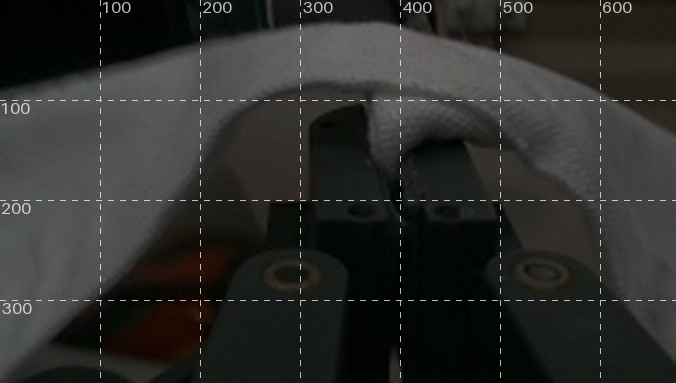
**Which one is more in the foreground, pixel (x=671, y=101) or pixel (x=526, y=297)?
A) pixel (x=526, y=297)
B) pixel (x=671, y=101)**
A) pixel (x=526, y=297)

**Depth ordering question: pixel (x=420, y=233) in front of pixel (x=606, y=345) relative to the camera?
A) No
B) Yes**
A) No

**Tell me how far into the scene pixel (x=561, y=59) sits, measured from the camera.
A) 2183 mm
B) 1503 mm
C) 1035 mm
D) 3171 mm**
B) 1503 mm

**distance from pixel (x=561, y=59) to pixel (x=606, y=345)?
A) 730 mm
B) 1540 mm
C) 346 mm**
B) 1540 mm

